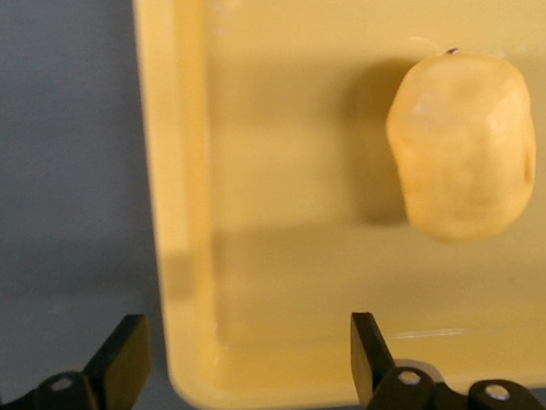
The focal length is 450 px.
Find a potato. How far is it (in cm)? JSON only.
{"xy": [461, 127], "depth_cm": 17.9}
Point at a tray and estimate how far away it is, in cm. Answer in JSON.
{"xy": [286, 12], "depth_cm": 19.9}
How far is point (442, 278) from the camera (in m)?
0.276
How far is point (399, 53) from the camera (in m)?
0.213
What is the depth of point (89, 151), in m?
0.218
